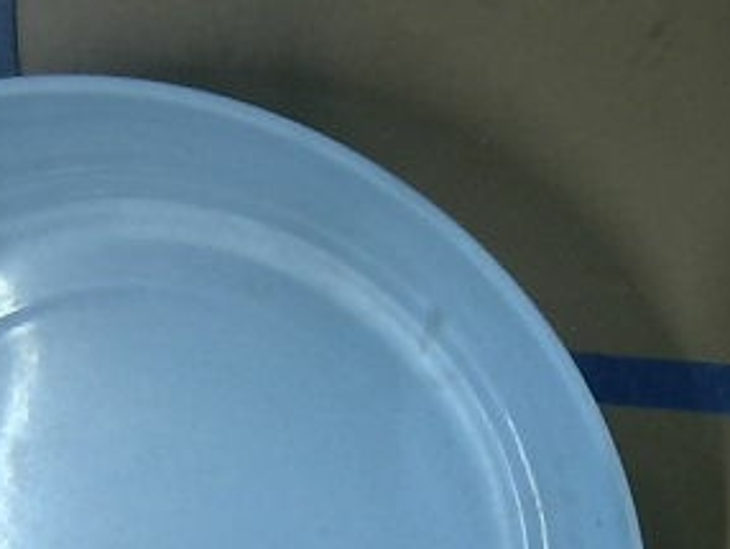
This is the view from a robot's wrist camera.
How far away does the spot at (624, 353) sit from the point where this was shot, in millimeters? 226 millimeters
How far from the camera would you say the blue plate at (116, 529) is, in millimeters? 242 millimeters
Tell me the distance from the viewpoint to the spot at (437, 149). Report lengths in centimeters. 22.7 centimeters
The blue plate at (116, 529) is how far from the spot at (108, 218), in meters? 0.063 meters
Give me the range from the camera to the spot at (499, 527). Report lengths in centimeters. 22.7 centimeters
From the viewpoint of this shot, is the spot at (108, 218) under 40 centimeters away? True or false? True
